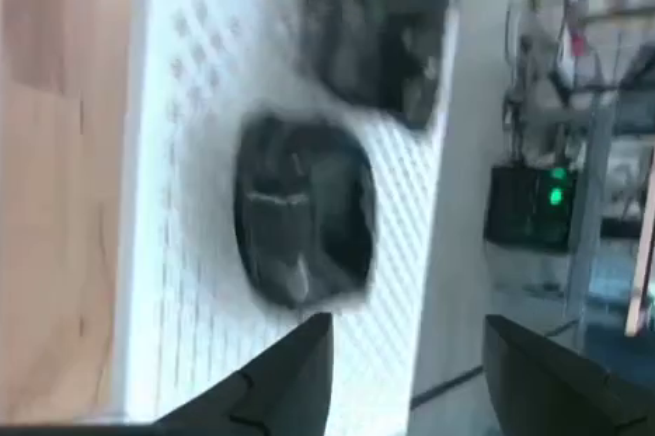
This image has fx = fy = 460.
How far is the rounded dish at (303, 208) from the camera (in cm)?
20.3
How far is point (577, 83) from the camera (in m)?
3.142
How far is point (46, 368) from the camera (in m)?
0.277
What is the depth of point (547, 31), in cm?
293.0
